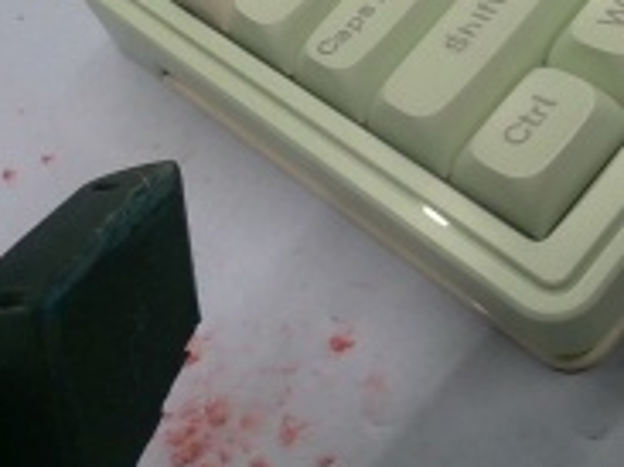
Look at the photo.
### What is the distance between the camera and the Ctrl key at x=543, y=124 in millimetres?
101 mm

